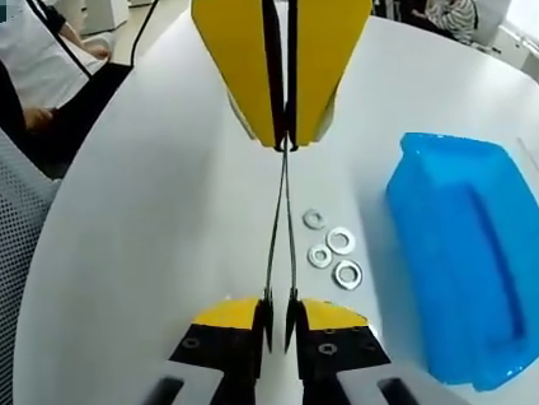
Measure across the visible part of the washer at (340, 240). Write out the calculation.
Physical size ≈ 2.0 cm
Edge pixels: (330, 230), (352, 252)
Size in pixels = sqrt((352 - 330)^2 + (252 - 230)^2) = 31 px
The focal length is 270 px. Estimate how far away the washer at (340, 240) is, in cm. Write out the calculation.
Depth = focal length * physical size / size in pixels = 270 * 2.0 / 31 = 17.4 cm
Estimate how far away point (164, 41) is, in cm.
35.6
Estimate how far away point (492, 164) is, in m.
0.19
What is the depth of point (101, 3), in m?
2.02
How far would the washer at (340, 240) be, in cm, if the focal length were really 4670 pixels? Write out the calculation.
Depth = focal length * physical size / size in pixels = 4670 * 2.0 / 31 = 301.3 cm
